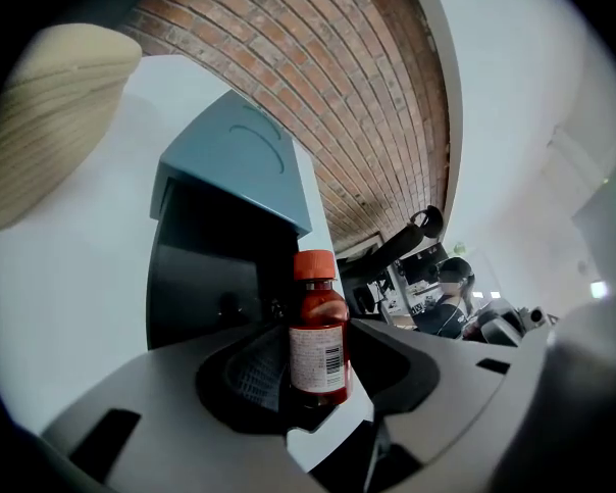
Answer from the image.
### Please tell me the depth of the small red bottle @ (x=317, y=337) as seen from the camera.
around 83 millimeters

### Let me check the distance from the small red bottle @ (x=317, y=337) to the spot at pixel (x=312, y=333).
around 4 millimeters

### depth from camera for the spot at pixel (x=420, y=231)
around 702 millimeters

### Find the distance between the spot at pixel (x=368, y=294) and the camera.
around 1274 millimeters

### Determine whether the spot at pixel (x=402, y=289) or the spot at pixel (x=283, y=112) is closer to the camera.
the spot at pixel (x=283, y=112)

